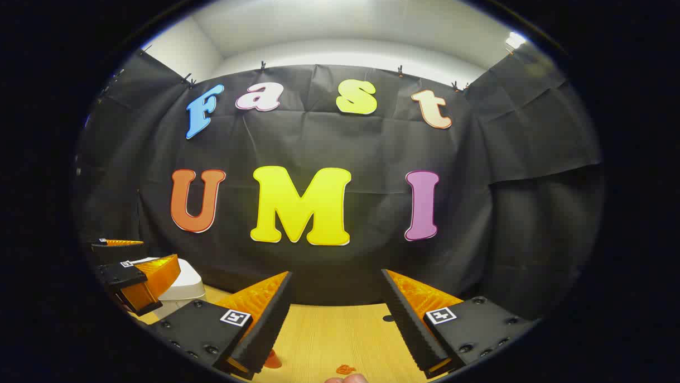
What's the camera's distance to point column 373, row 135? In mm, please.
694 millimeters
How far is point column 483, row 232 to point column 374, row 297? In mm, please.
638 millimeters
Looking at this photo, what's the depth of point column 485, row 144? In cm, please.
75.2 centimeters
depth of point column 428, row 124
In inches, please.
29.1 inches
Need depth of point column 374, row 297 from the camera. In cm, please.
61.7 centimeters
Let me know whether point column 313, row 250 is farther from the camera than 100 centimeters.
no
